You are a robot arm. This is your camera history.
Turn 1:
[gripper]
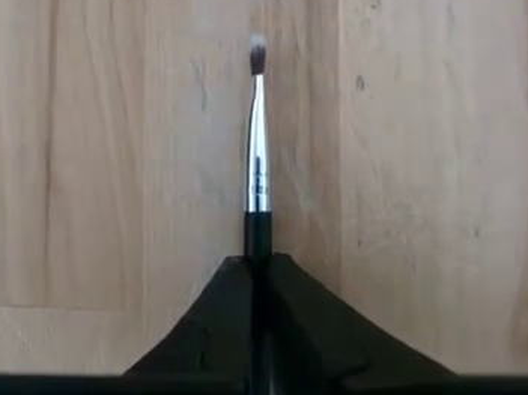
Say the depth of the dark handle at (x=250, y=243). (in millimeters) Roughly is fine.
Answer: 72
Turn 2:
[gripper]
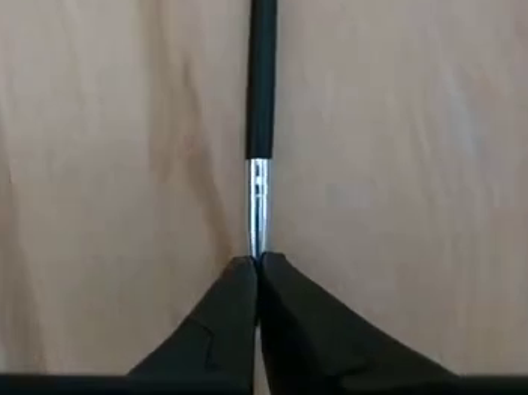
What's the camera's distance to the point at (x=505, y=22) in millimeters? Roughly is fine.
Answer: 113
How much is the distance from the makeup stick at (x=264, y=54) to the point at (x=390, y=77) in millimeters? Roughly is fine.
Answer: 28
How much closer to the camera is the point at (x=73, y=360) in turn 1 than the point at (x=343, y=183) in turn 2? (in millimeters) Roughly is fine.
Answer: 33
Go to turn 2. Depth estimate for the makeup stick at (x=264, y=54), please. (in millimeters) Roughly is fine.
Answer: 105
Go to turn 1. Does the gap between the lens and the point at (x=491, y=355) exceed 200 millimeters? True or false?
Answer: False.
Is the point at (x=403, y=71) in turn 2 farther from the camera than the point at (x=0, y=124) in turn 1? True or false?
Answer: True.
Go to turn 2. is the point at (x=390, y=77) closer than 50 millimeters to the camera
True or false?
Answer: False.
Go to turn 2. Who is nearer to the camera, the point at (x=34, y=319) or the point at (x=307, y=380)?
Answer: point at (x=307, y=380)
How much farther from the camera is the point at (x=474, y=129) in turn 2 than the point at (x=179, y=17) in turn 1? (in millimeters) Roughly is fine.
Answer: 41
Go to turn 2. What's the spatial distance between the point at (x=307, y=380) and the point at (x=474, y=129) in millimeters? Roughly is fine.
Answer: 70
